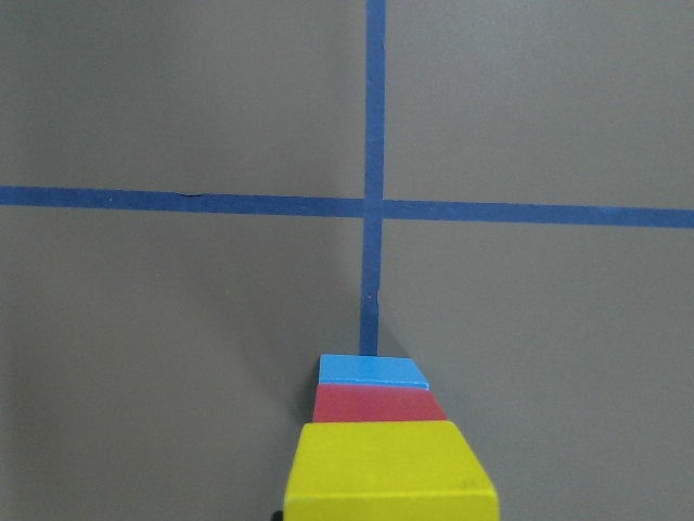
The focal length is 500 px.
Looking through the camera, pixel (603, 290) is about 10.7 inches away.
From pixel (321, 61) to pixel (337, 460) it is 7.9 inches.
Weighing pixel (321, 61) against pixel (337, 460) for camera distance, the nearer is pixel (337, 460).
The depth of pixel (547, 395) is 10.8 inches.
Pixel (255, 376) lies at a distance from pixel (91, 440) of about 3.7 inches.
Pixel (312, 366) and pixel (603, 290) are 6.4 inches apart.
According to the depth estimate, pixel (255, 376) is 10.6 inches from the camera.
